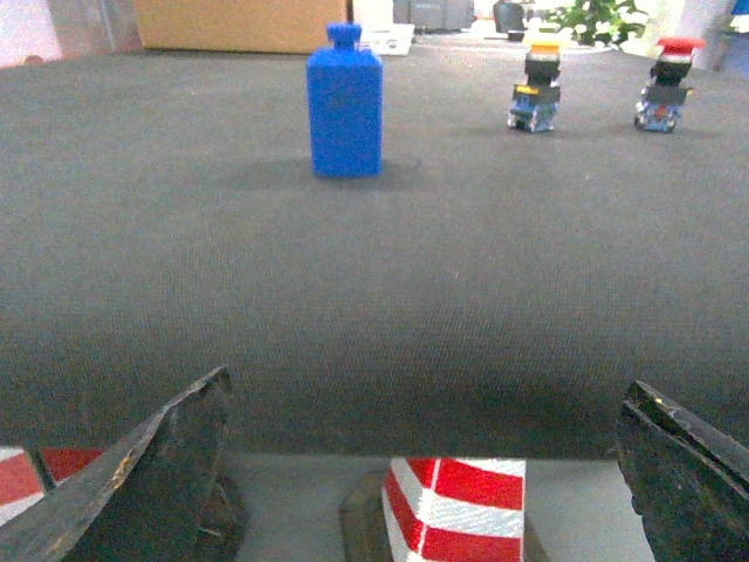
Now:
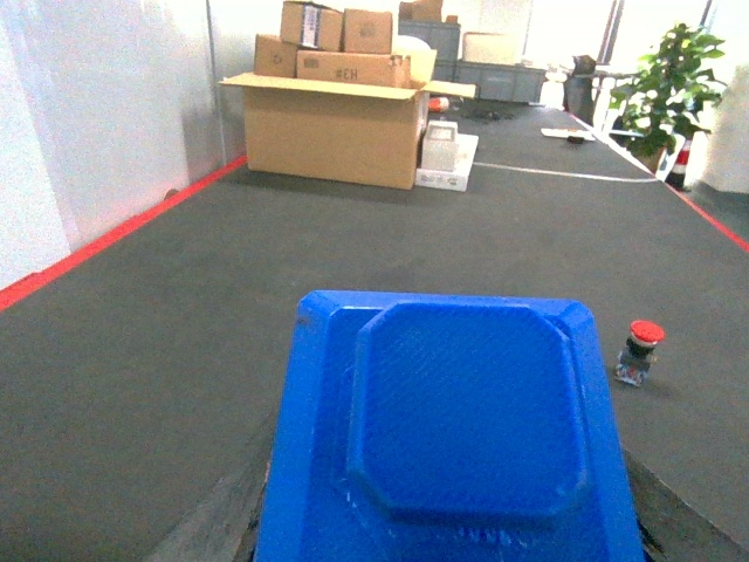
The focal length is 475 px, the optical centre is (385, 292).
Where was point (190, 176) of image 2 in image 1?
[61, 49]
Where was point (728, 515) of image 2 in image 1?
out of view
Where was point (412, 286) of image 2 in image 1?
hidden
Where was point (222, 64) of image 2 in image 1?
out of view
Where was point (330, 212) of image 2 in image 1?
[245, 64]
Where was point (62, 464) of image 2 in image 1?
out of view
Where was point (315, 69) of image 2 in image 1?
out of view
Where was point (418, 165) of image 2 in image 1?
hidden
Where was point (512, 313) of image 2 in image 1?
moved
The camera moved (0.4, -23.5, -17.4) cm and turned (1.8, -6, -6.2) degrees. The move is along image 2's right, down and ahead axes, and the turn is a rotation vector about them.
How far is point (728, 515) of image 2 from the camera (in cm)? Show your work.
Match in image 1: out of view, so can't triangulate
Estimated depth ≈ 44.8 cm
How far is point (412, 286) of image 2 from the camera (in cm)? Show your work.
Match in image 1: hidden, so can't triangulate
Estimated depth ≈ 81.2 cm
